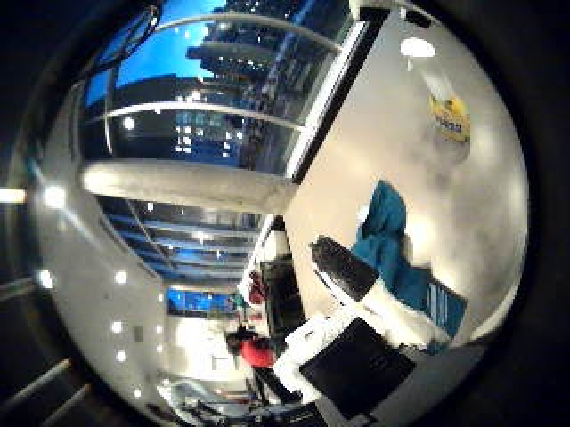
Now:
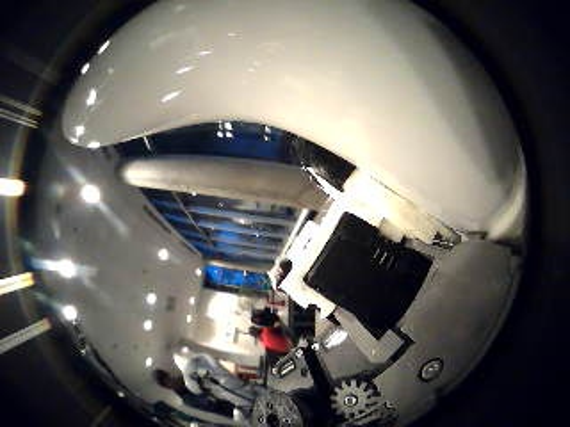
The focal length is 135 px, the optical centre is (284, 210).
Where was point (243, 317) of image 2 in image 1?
[216, 341]
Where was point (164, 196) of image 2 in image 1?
[120, 209]
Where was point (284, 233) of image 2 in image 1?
[247, 247]
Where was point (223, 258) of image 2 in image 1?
[185, 280]
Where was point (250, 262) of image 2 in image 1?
[214, 282]
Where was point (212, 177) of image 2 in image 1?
[172, 181]
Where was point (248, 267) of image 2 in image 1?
[213, 288]
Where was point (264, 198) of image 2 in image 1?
[227, 204]
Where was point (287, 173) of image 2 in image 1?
[251, 177]
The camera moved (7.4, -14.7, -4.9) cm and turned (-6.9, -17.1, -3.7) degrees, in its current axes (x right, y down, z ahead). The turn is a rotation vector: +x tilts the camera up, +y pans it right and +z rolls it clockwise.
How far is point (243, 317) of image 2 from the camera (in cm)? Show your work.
In image 1: (216, 341)
Lens distortion: too large to triangulate
Depth ≈ 444.4 cm
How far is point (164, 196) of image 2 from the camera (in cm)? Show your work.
In image 1: (120, 209)
Lens distortion: too large to triangulate
Depth ≈ 307.1 cm
